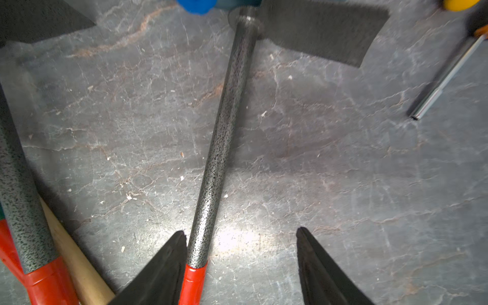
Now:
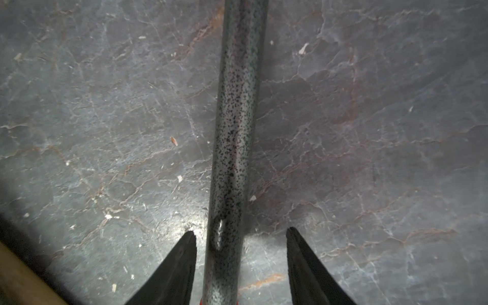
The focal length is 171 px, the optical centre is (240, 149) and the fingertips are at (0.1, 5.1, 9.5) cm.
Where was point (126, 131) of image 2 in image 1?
[152, 144]
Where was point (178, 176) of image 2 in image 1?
[181, 176]
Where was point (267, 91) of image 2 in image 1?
[241, 133]
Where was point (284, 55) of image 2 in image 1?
[253, 115]
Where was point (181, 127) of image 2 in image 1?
[188, 146]
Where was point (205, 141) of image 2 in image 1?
[201, 157]
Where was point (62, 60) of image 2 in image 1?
[119, 95]
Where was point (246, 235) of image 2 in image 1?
[218, 219]
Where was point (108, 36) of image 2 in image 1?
[152, 86]
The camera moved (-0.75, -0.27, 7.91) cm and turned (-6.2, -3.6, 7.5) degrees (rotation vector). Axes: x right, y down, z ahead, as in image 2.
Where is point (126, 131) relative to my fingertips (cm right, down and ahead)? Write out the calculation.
Same point in image 1: (152, 144)
Lens distortion: small
With the camera's turn undone = (152, 144) rotated by (6.2, 3.6, -7.5) degrees = (164, 136)
Parallax in x = 164 - 126 = 38 px
Pixels from centre = 164 - 240 = -76 px
Depth = (focal length * move right - pixels from centre * move ahead) / parallax = (171 * (-0.75) - (-76) * 7.91) / 38 = (-128.25 - (-601.16)) / 38 = 472.91 / 38 = 12.4 cm
Right of the camera = (x - centre x) * depth / focal length = (126 - 240) * 12.4 / 171 = -8.3 cm
Down from the camera = (y - centre y) * depth / focal length = (131 - 149) * 12.4 / 171 = -1.3 cm
From the fingertips = (right, down, depth) - fingertips = (-8.3, -1.3, 12.4) - (0.1, 5.1, 9.5) = (-8.4, -6.4, 2.9) cm
Would closing now pinch that exact spot? no
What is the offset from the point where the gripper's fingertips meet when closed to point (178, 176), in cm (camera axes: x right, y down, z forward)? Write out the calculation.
Same point in image 1: (181, 176)
Lens distortion: small
With the camera's turn undone = (181, 176) rotated by (6.2, 3.6, -7.5) degrees = (196, 164)
Parallax in x = 196 - 178 = 18 px
Pixels from centre = 196 - 240 = -44 px
Depth = (focal length * move right - pixels from centre * move ahead) / parallax = (171 * (-0.75) - (-44) * 7.91) / 18 = (-128.25 - (-348.04)) / 18 = 219.79 / 18 = 12.2 cm
Right of the camera = (x - centre x) * depth / focal length = (178 - 240) * 12.2 / 171 = -4.4 cm
Down from the camera = (y - centre y) * depth / focal length = (176 - 149) * 12.2 / 171 = 1.9 cm
From the fingertips = (right, down, depth) - fingertips = (-4.4, 1.9, 12.2) - (0.1, 5.1, 9.5) = (-4.5, -3.2, 2.7) cm
Would closing now pinch that exact spot? no
